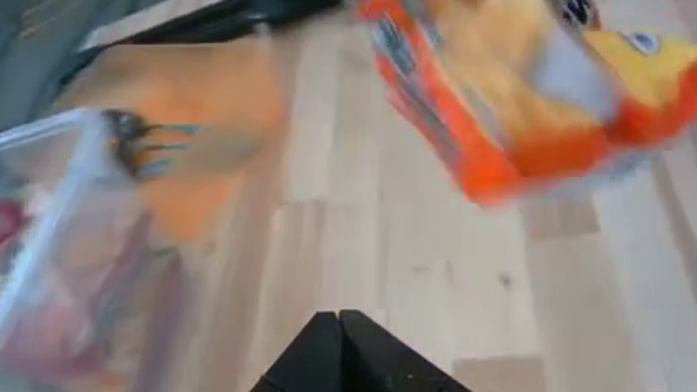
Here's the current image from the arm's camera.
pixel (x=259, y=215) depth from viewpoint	44 centimeters
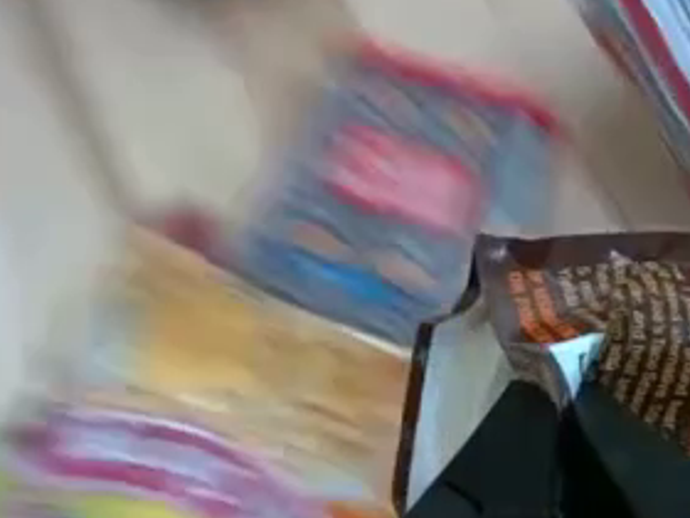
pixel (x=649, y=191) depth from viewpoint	24 centimeters
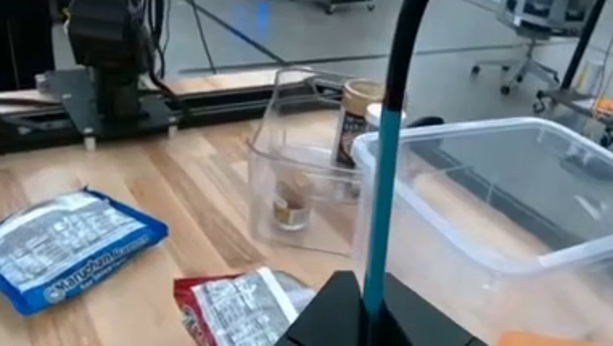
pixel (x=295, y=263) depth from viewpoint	52 centimeters
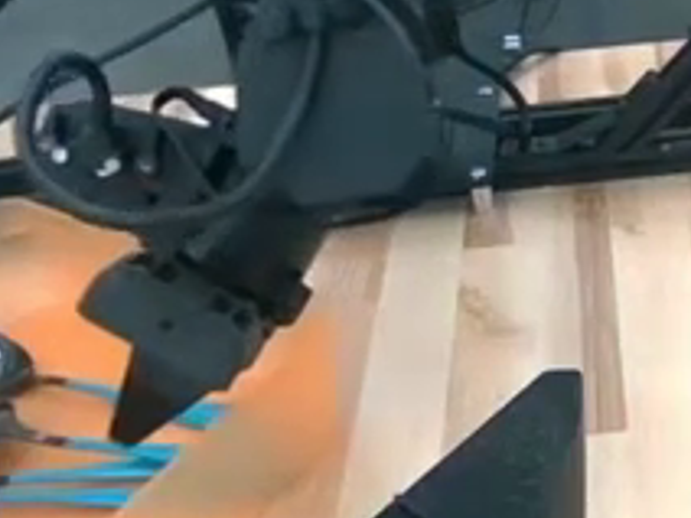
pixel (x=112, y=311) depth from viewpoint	38 centimeters
